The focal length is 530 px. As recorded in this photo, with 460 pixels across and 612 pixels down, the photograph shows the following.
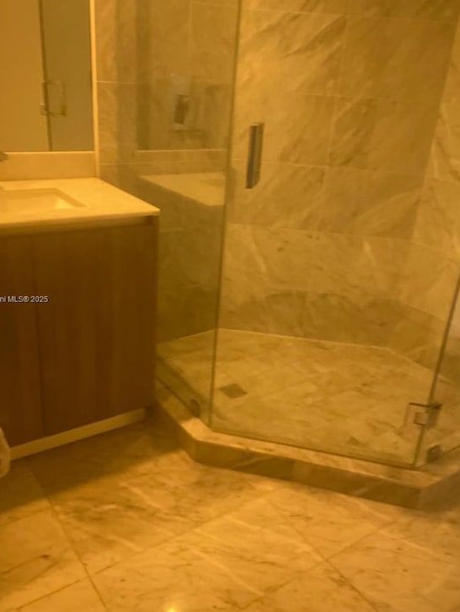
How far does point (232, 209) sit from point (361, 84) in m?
0.76

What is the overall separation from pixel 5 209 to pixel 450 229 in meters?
1.79

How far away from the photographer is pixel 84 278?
165 cm

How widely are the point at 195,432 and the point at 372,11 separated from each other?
180cm

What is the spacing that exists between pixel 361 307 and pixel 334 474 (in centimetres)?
104

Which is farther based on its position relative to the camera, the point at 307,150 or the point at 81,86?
the point at 307,150

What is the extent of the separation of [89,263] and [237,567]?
3.23 feet

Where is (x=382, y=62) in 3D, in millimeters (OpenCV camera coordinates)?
(630, -1012, 2212)

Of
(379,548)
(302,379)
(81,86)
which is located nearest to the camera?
(379,548)

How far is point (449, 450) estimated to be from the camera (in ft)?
6.22

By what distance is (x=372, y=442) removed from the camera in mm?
1902

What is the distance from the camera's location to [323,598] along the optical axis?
1.41 metres

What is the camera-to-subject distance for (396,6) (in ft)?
7.01

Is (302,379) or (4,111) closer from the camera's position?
(4,111)

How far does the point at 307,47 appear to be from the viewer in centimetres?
222

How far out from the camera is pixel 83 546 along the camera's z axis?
1.50 m

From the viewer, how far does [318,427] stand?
196 cm

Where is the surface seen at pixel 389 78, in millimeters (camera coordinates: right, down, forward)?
(668, -952, 2234)

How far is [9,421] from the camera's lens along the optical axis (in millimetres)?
1670

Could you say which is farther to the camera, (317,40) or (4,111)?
(317,40)

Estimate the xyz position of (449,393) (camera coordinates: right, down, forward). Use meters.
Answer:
(0.92, 0.37, 2.25)

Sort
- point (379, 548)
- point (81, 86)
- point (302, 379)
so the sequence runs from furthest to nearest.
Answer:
1. point (302, 379)
2. point (81, 86)
3. point (379, 548)

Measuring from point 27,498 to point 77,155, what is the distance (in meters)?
1.24
